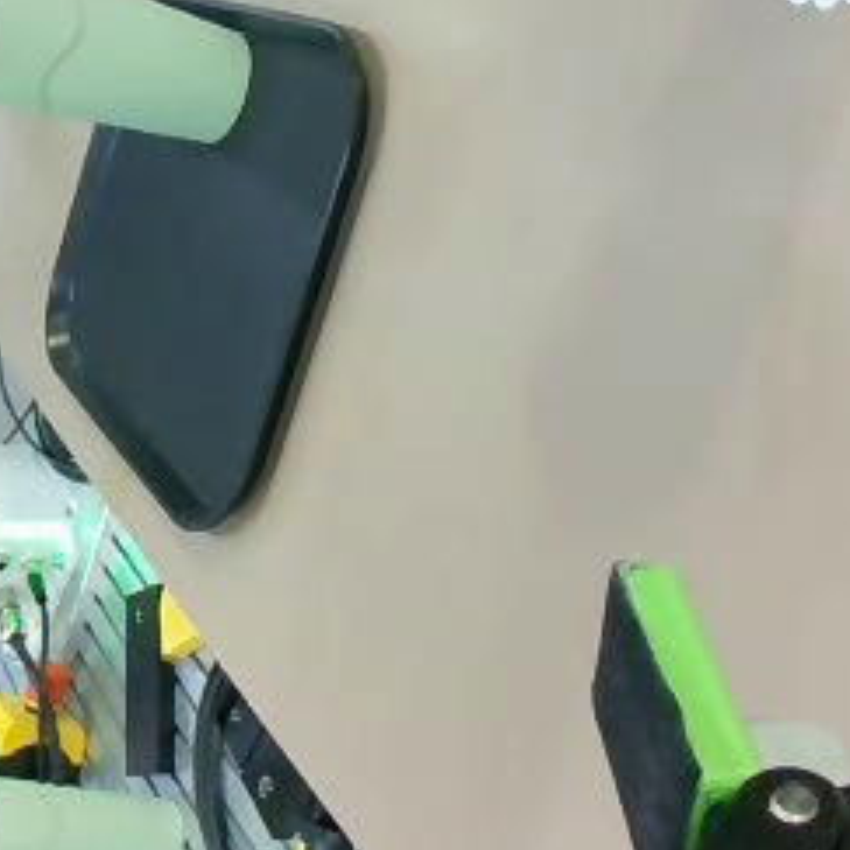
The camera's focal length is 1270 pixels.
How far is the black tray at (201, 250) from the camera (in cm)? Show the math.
Real span ≈ 26.3 cm
Edge pixels: (133, 467), (269, 11)
Span in pixels = √((269 - 133)² + (467 - 11)²) = 476 px
Distance from the camera = focal length · real span / span in pixels = 1270 · 26.3 / 476 = 70.2 cm
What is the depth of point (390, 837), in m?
0.459
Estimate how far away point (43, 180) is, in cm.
99.3
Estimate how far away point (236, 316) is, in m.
0.649
